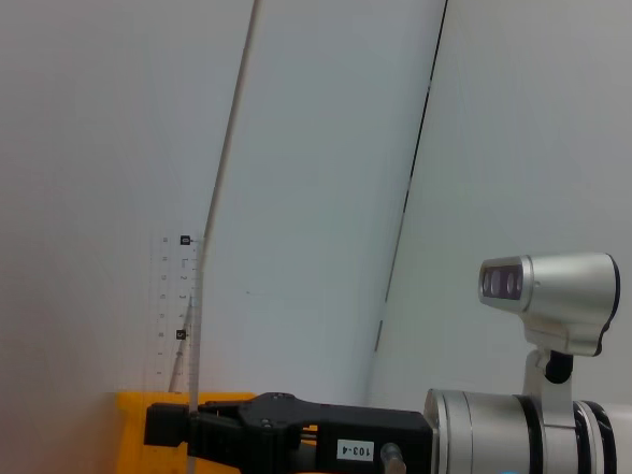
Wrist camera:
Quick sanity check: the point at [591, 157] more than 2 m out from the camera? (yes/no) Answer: no
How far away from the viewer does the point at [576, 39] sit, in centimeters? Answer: Roughly 81.7 cm from the viewpoint.
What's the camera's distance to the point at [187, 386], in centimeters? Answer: That's 56.4 cm.
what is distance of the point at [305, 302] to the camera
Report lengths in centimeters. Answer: It's 71.3 cm away.
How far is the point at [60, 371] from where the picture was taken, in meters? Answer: Maybe 0.459 m.
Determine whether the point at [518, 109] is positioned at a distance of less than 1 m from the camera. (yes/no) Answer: yes
